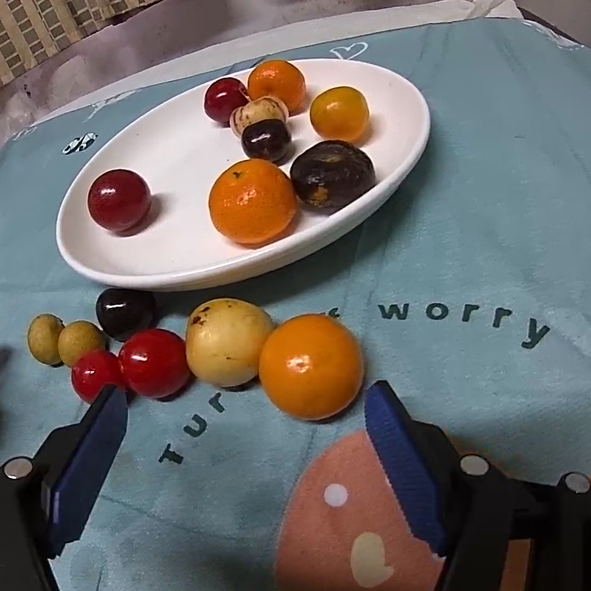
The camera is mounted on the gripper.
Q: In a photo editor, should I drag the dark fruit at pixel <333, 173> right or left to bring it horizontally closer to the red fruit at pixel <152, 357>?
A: left
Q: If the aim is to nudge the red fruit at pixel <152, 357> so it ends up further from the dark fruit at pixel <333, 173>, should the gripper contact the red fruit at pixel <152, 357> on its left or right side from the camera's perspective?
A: right
